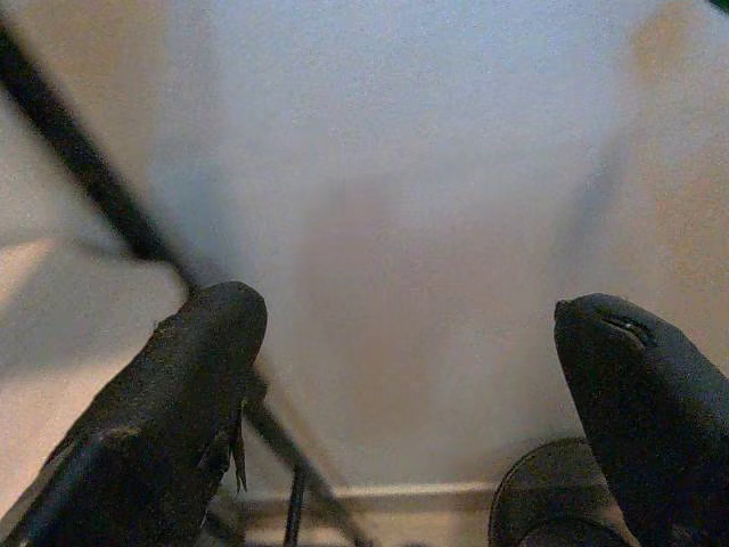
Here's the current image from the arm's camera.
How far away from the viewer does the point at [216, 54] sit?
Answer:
About 26.8 centimetres.
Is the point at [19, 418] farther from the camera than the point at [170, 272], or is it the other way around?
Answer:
The point at [170, 272].
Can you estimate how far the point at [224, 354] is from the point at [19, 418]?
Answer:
About 22.9 centimetres.
